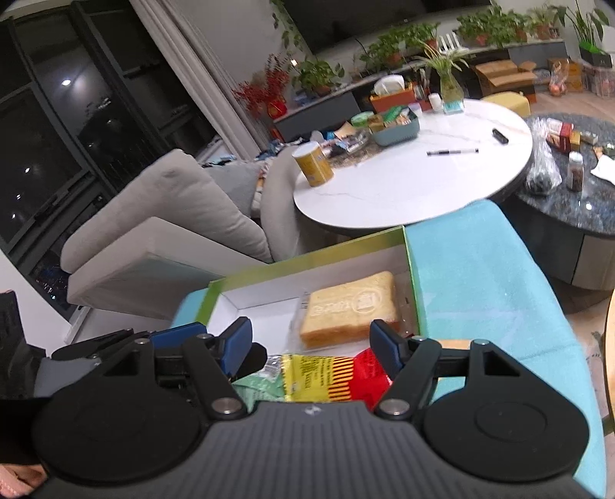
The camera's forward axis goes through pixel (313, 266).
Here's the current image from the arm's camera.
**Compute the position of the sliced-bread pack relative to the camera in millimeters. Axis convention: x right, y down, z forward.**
(41, 54, 292)

